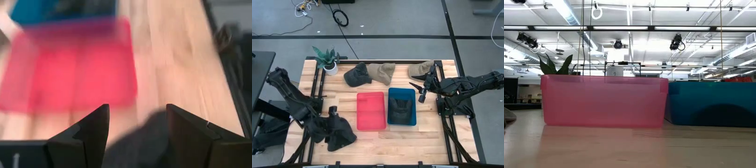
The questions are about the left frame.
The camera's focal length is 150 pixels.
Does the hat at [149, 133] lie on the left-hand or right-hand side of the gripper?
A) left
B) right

B) right

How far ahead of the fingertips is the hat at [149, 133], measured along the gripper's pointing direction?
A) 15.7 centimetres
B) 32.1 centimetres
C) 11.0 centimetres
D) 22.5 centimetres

A) 15.7 centimetres

